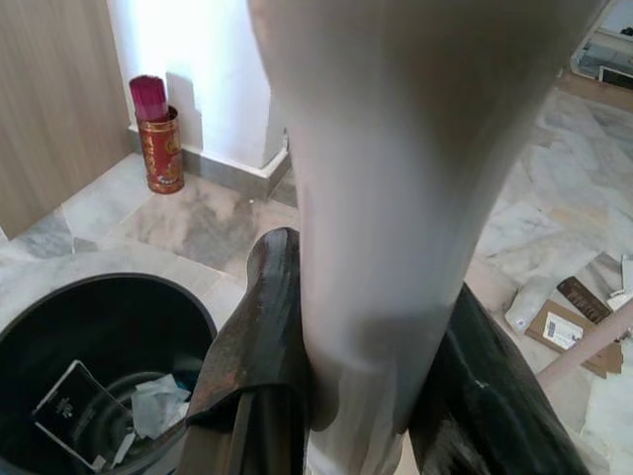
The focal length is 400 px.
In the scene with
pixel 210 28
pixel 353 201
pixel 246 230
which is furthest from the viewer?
pixel 246 230

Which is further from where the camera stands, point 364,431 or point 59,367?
point 59,367

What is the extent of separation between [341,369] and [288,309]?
1.3 cm

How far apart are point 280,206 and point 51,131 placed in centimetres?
59.5

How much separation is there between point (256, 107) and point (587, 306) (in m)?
1.06

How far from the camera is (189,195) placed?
1.14 meters

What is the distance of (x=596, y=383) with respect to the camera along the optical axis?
0.99 meters

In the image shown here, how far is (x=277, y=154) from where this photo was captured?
1.19m

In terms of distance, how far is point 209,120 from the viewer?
107.8 cm

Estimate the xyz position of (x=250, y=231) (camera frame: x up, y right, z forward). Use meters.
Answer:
(0.017, -0.189, 1.095)

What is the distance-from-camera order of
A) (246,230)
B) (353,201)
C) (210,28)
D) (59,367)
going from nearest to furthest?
1. (353,201)
2. (59,367)
3. (210,28)
4. (246,230)

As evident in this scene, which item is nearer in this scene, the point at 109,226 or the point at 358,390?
the point at 358,390

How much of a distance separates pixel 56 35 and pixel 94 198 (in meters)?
0.40

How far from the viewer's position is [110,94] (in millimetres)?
1064

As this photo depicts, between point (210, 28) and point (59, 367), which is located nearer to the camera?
point (59, 367)

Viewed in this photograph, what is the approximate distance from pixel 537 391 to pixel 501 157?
3.6cm

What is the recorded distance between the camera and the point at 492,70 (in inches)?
1.99

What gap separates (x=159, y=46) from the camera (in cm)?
98.4

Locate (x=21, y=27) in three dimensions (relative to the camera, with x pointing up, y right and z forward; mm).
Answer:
(421, -598, 795)

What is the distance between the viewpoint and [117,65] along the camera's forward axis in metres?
1.05

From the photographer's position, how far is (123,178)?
113.9 centimetres

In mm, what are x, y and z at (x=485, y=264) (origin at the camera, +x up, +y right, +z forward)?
(-82, 497, 1197)

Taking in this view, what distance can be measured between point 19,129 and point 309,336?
1058mm
